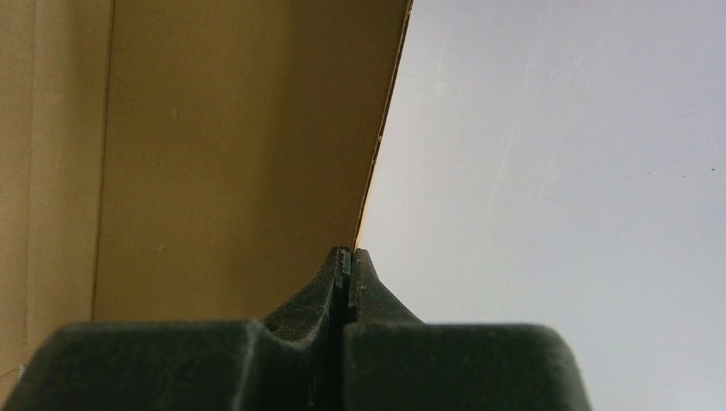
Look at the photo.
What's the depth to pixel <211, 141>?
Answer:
17.4 cm
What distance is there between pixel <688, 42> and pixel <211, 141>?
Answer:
60.1 cm
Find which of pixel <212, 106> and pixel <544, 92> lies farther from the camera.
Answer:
pixel <544, 92>
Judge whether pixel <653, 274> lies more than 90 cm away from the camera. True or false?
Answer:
false
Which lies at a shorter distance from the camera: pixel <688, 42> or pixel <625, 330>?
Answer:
pixel <688, 42>
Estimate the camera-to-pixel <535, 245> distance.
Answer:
59.2 cm
